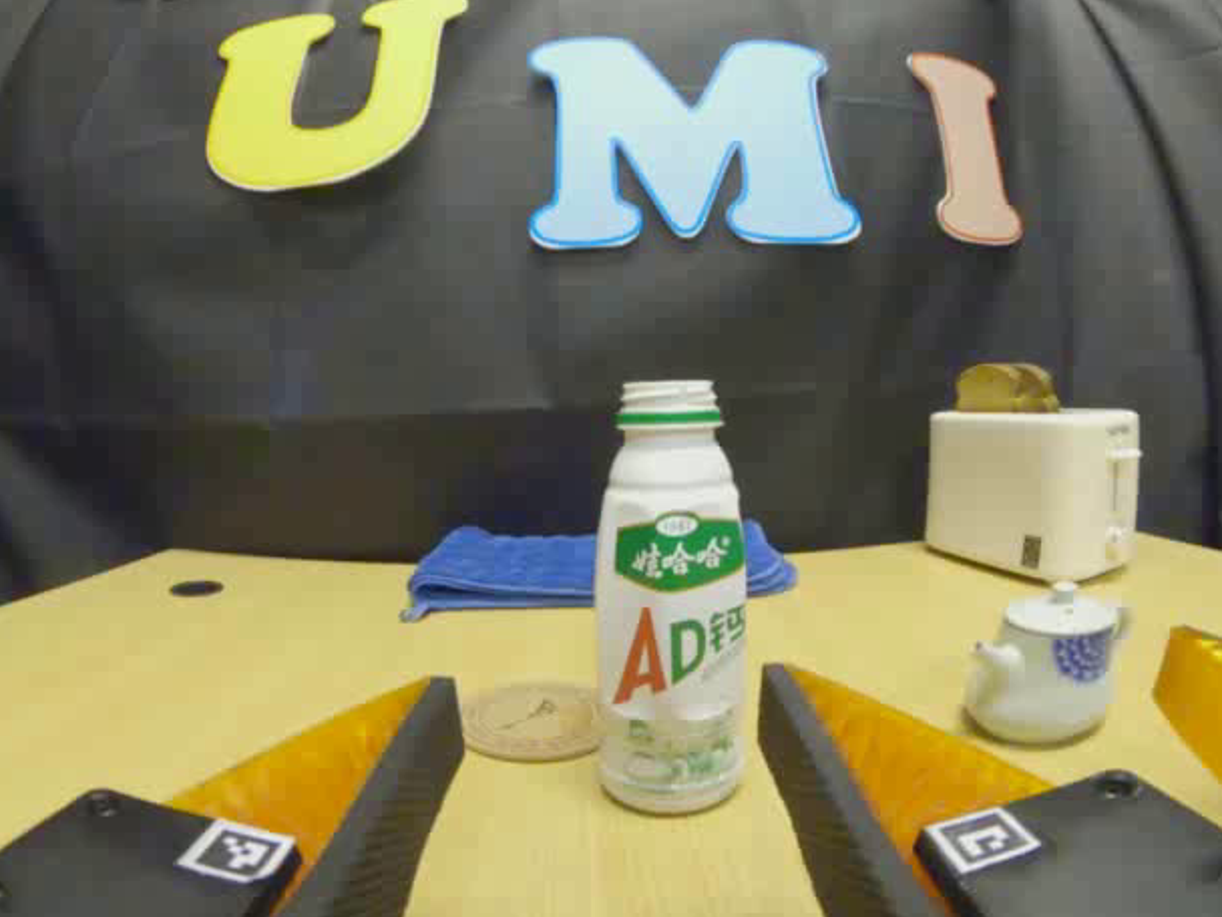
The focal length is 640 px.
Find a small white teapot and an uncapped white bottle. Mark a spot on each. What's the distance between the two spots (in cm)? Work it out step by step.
Small white teapot: pixel (1048, 666), depth ≈ 22.2 cm
Uncapped white bottle: pixel (676, 606), depth ≈ 22.6 cm
Difference in the image plane ≈ 19.1 cm
Depth difference = 22.6 − 22.2 = 0.4 cm
Distance = √(difference in the image plane² + depth difference²) = √(19.1² + 0.4²) = 19.1 cm
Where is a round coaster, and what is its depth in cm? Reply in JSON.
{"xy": [535, 722], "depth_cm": 33.4}
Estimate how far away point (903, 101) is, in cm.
67.5
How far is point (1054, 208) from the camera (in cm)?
68.3
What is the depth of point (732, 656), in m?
0.237
